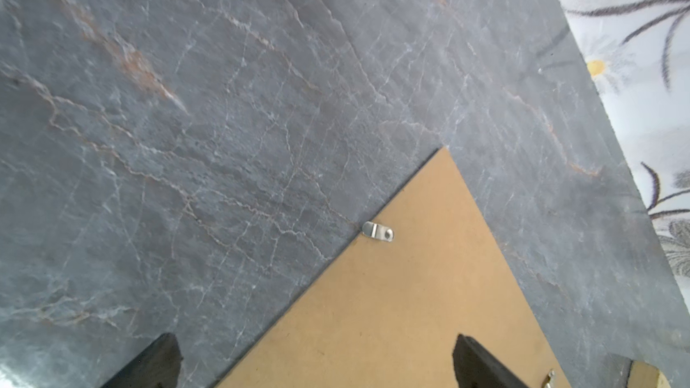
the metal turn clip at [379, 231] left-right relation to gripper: right
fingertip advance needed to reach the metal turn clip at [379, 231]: 7.1 cm
